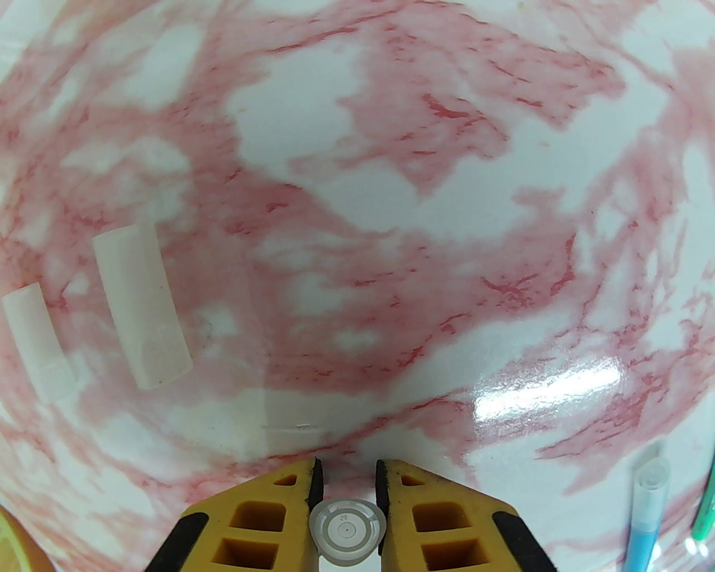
Relative to the camera, pixel x=218, y=525 sits at a depth of 57 mm.
The camera depth at pixel x=471, y=402 is 83 mm.
Between pixel x=79, y=347 and pixel x=412, y=39, the one lying at greater depth is pixel x=79, y=347.
The camera depth at pixel x=382, y=97 is 67 mm.
Pixel x=471, y=402 lies at a distance from pixel x=412, y=39 of about 81 mm.
The Euclidean distance from pixel x=610, y=320 to pixel x=79, y=347 measures 146 mm.
The distance between the lens and pixel x=261, y=343 is 83 mm.
